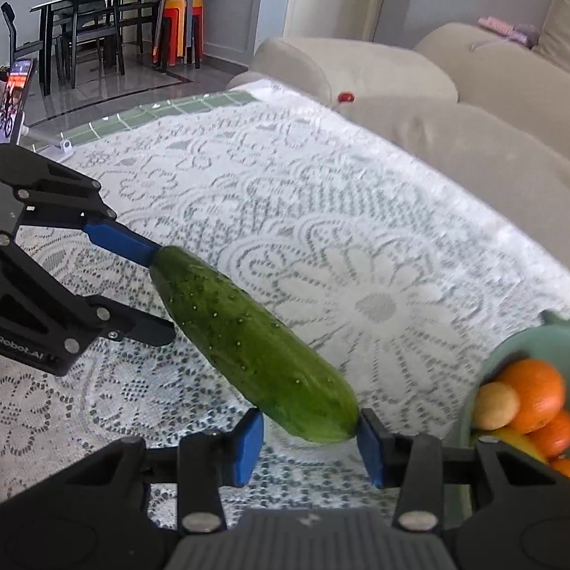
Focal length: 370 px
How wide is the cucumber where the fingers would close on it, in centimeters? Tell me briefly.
The cucumber measures 3.1 cm across.
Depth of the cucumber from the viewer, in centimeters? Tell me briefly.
Looking through the camera, the cucumber is about 14.0 cm away.
